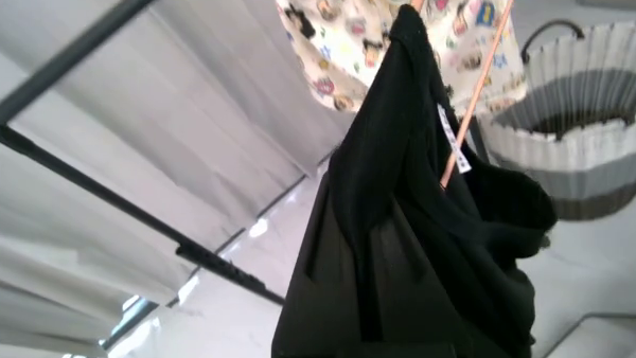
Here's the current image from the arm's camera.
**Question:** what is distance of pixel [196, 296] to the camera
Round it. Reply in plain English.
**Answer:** Looks like 1.6 metres.

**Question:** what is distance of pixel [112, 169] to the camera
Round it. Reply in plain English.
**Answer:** Looks like 1.3 metres.

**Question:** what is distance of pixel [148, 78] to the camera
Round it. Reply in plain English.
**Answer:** Looks like 1.2 metres.

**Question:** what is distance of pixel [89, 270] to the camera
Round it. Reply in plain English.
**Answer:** Looks like 1.4 metres.

